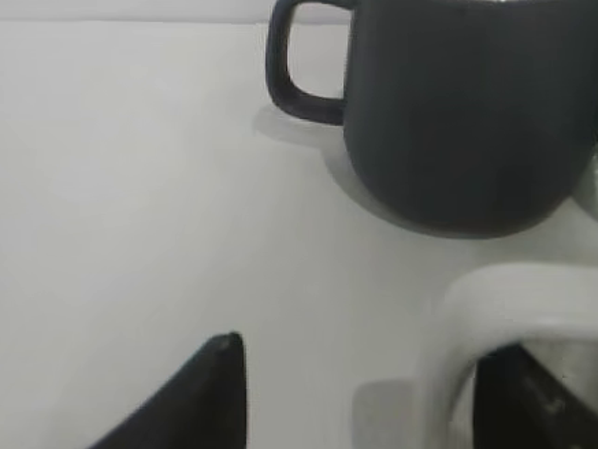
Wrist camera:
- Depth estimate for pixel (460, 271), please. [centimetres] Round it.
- approximately 21 centimetres
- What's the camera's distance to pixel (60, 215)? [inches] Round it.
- approximately 10 inches
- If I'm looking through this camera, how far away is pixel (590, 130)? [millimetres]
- approximately 212 millimetres
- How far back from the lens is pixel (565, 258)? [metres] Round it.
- approximately 0.21 metres
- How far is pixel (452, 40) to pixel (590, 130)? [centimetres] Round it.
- approximately 6 centimetres
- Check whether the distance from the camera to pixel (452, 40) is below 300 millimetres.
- yep
